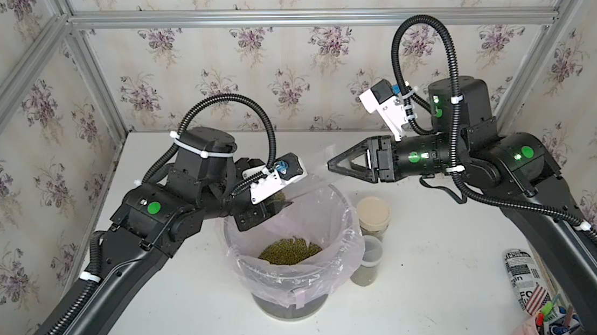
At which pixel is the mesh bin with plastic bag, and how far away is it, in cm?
(291, 264), 65.9 cm
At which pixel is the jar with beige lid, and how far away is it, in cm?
(374, 219), 85.6 cm
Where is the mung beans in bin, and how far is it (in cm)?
(287, 251), 93.3 cm
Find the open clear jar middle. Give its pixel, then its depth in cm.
(366, 275), 91.2 cm
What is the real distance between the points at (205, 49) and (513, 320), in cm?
100.0
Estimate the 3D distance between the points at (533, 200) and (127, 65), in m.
1.035
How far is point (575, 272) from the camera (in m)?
0.426
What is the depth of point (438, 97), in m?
0.494
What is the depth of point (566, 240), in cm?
42.4
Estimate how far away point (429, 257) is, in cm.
96.8
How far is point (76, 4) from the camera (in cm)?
94.2
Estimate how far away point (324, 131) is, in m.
1.275
